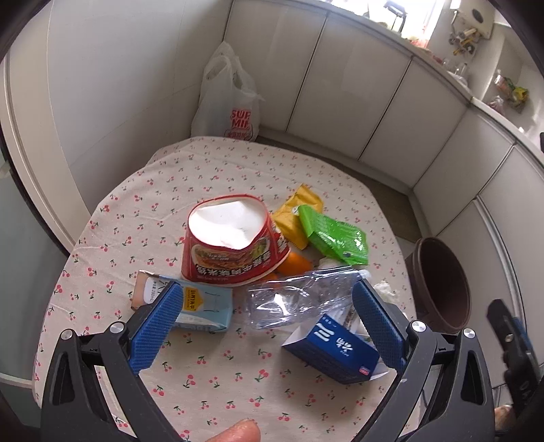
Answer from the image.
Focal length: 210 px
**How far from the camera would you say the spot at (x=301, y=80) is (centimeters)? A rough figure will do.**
about 74 cm

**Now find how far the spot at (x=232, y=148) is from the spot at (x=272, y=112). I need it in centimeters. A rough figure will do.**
about 56 cm

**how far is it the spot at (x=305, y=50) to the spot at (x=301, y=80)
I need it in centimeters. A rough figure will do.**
about 15 cm

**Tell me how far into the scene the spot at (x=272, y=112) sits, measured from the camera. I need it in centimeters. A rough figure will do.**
about 88 cm

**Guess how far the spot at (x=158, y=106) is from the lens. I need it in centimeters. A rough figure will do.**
about 50 cm

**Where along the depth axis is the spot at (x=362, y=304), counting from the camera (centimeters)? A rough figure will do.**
about 9 cm

